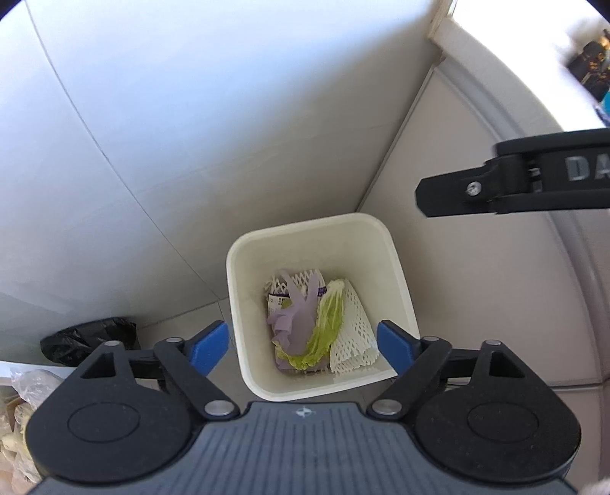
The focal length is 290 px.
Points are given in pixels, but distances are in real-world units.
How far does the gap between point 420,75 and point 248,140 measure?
19.5 cm

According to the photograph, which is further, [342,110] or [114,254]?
[114,254]

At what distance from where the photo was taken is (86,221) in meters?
0.25

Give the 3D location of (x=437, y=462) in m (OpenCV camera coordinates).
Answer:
(0.028, 0.042, 0.041)

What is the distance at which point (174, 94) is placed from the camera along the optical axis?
17.9 centimetres

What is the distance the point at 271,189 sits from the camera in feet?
1.15

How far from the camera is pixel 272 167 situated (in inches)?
12.41

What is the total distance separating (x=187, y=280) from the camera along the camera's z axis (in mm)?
491

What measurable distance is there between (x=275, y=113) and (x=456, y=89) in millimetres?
172

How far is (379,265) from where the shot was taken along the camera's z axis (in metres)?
0.33

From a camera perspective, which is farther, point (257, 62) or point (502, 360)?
point (257, 62)

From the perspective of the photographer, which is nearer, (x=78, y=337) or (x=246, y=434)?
(x=246, y=434)

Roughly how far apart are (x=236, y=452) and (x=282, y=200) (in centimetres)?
35.8

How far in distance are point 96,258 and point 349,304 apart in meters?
0.37

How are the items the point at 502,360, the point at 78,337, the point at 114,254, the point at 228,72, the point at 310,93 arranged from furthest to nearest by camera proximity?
the point at 78,337 → the point at 114,254 → the point at 310,93 → the point at 228,72 → the point at 502,360

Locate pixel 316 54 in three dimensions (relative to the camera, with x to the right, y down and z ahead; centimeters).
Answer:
(1.4, -17.7, 19.6)

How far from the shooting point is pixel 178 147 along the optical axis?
23.2cm

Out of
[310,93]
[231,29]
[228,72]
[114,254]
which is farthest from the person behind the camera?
[114,254]

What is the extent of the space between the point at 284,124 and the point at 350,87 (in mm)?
79

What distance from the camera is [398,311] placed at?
11.66 inches

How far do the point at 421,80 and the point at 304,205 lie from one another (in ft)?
0.82

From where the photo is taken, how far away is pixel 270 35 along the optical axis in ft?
0.54

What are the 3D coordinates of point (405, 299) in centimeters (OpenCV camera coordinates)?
(11.2, 4.4, 28.2)
